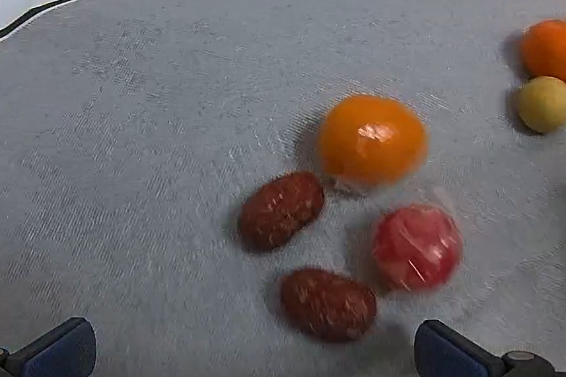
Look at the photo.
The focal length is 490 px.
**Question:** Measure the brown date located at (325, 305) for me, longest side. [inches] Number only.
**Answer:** 1.3

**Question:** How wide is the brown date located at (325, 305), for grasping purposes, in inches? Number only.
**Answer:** 0.9

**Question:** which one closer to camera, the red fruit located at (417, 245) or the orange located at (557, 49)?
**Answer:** red fruit

